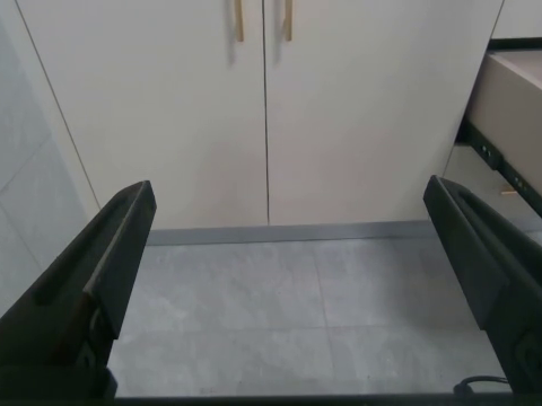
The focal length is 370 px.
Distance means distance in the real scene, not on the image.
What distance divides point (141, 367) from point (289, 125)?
57.0 cm

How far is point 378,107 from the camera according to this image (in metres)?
0.73

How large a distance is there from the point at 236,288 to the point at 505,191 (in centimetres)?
68.4

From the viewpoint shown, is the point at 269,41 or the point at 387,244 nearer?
the point at 269,41

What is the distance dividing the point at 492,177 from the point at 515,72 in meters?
0.30

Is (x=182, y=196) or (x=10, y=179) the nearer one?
(x=10, y=179)

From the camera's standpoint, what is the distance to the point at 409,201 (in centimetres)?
89.9

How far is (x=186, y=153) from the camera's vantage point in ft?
2.53

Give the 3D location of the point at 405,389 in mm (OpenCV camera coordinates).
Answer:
(264, 367, 714)

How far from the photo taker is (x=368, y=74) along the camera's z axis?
68.6 centimetres

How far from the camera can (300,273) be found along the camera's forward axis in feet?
3.09

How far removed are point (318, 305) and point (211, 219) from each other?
328 mm

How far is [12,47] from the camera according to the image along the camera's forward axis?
602 millimetres

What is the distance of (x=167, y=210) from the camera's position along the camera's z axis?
863 mm

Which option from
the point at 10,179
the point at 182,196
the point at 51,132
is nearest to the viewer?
the point at 10,179

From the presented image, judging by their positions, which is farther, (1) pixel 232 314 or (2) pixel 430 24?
(1) pixel 232 314

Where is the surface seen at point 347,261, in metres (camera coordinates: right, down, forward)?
(0.201, 0.155, 0.977)

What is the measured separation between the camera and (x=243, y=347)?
2.528ft

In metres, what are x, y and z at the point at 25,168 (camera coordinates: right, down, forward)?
(-0.424, -0.059, 0.622)

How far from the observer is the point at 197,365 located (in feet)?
2.41

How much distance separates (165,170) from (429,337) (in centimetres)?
67.8

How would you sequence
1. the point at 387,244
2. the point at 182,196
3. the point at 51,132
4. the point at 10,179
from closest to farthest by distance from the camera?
the point at 10,179, the point at 51,132, the point at 182,196, the point at 387,244

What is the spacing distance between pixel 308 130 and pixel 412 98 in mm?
209
